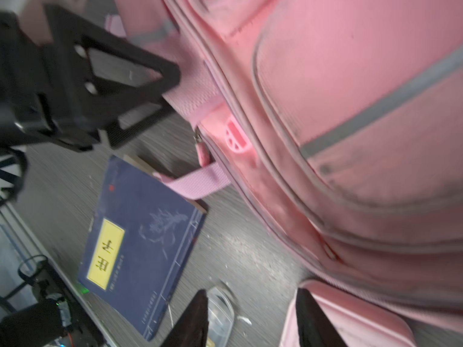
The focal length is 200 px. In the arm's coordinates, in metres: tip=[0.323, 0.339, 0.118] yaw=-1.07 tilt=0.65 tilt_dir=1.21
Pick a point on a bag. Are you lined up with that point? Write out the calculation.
Bag: pixel (372, 115)
Going straight down, the gripper lands at: (286, 258)
Offset right in the picture ≈ 0.053 m
Offset up in the picture ≈ 0.086 m
Picture right, in the arm's axes = (cos(yaw), sin(yaw)) = (cos(-1.07), sin(-1.07)) = (0.480, -0.877)
Picture up, in the arm's axes = (-sin(yaw), cos(yaw)) = (0.877, 0.480)
Move = offset right × picture right + offset up × picture up = 0.053 × (0.480, -0.877) + 0.086 × (0.877, 0.480) = (0.101, -0.005) m
Goal = tip + move = (0.323, 0.339) + (0.101, -0.005) = (0.424, 0.334) m
Distance to move = √(0.101² + (-0.005)²) = 0.101 m
Lined up (within 0.02 m)? 0.101 ≥ 0.02, so no
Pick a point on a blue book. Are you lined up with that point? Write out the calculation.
Blue book: pixel (146, 222)
Going straight down, the gripper lands at: (286, 258)
Offset right in the picture ≈ -0.180 m
Offset up in the picture ≈ 0.007 m
Picture right, in the arm's axes = (cos(yaw), sin(yaw)) = (cos(-1.07), sin(-1.07)) = (0.480, -0.877)
Picture up, in the arm's axes = (-sin(yaw), cos(yaw)) = (0.877, 0.480)
Move = offset right × picture right + offset up × picture up = -0.180 × (0.480, -0.877) + 0.007 × (0.877, 0.480) = (-0.080, 0.161) m
Goal = tip + move = (0.323, 0.339) + (-0.080, 0.161) = (0.243, 0.500) m
Distance to move = √((-0.080)² + 0.161²) = 0.180 m
Lined up (within 0.02 m)? 0.180 ≥ 0.02, so no
